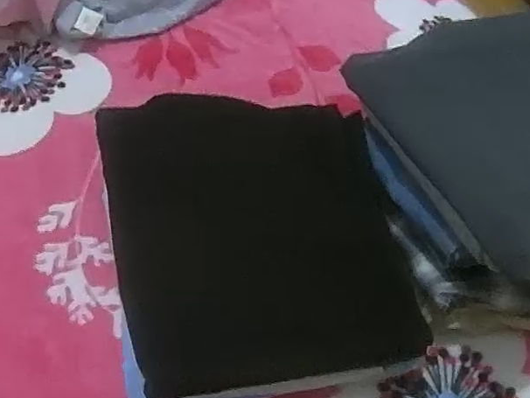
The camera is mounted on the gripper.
Can you tell me if the dark grey garment at (514, 119) is right or left of the black garment at (261, 269) in this shot?
right
Using the dark grey garment at (514, 119) as the origin, is the black garment at (261, 269) up or down along the image's vertical axis?
down
Estimate the width of the black garment at (261, 269): is it below 49cm?
yes
